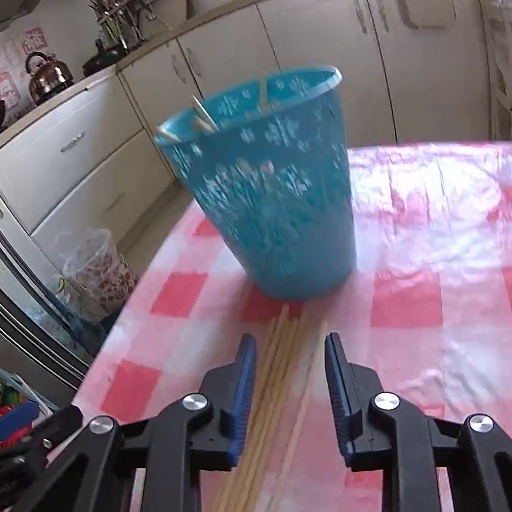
<question>the blue basket how wide</question>
<answer>10 centimeters</answer>
<question>What's the z-distance of the blue basket from the camera?</question>
<answer>17 centimeters</answer>
